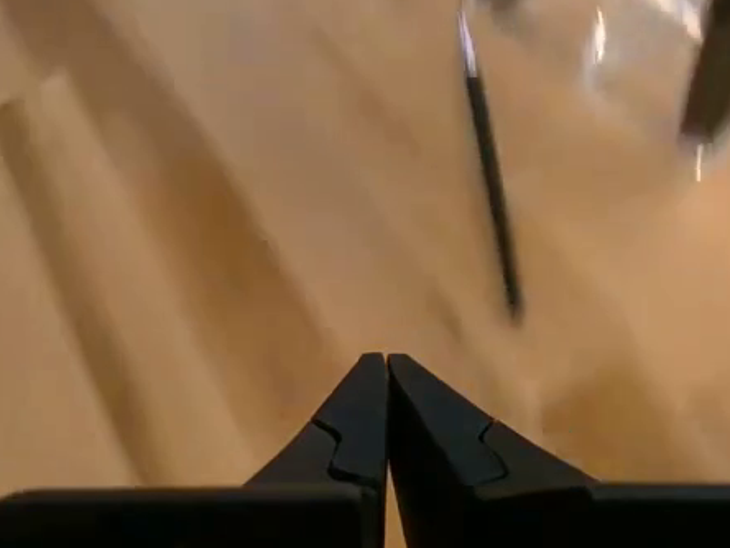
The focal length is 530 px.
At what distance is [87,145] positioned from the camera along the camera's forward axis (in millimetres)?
235

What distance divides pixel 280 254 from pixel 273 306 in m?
0.021

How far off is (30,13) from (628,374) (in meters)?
0.320

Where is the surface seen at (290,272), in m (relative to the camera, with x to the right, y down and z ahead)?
(-0.029, -0.001, 0.205)

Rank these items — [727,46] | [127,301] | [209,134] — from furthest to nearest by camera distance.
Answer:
1. [209,134]
2. [127,301]
3. [727,46]

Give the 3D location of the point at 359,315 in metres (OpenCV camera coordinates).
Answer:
(-0.002, 0.015, 0.196)

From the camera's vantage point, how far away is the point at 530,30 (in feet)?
0.756

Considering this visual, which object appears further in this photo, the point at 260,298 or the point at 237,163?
the point at 237,163

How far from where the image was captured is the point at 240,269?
207 mm

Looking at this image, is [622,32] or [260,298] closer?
[260,298]

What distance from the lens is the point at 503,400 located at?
0.182m

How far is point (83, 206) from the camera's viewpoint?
0.224m

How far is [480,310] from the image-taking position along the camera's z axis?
0.632ft

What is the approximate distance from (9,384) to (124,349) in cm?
4.8

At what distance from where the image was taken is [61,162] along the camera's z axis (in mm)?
233

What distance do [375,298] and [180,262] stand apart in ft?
0.263

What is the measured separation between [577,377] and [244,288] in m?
0.124

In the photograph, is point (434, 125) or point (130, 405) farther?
point (434, 125)

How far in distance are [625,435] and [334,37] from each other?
19.7 centimetres

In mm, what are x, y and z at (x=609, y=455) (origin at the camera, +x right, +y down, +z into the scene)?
(78, 58, 173)

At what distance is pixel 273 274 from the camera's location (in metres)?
0.205

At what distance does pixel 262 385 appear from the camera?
0.191m

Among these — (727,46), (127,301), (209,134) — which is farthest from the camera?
(209,134)
